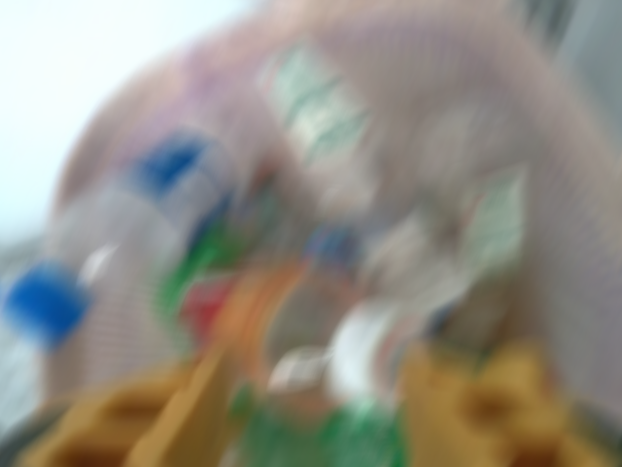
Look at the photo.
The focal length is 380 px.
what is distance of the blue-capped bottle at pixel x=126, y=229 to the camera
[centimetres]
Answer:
About 17.3 centimeters.
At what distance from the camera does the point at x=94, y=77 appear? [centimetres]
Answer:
About 37.8 centimeters.
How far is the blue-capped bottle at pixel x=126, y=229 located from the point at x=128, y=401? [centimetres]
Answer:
About 11.8 centimeters.
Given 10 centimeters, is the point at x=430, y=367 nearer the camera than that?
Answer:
Yes.
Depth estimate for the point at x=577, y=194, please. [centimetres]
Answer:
About 14.7 centimeters.
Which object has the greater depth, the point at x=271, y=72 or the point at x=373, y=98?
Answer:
The point at x=373, y=98.
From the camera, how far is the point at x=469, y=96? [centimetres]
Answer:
About 21.4 centimeters.
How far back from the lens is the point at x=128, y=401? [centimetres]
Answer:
About 7.1 centimeters.
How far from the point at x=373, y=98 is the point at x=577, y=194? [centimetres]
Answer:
About 15.3 centimeters.
